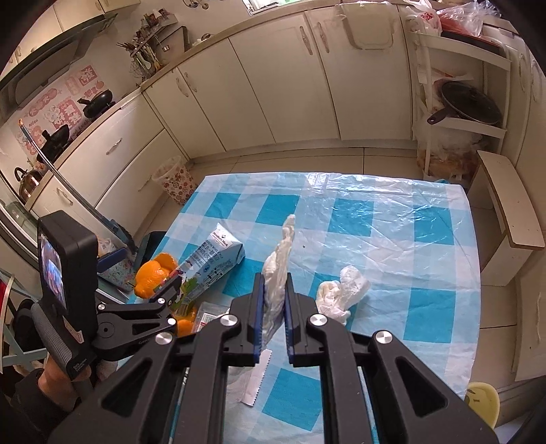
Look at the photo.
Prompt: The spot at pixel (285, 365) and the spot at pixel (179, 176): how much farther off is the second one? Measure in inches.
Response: 35.9

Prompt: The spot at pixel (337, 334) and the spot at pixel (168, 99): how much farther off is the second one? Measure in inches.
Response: 37.0

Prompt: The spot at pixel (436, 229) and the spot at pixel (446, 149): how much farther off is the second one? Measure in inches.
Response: 13.7

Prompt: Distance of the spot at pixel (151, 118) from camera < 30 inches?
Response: No.

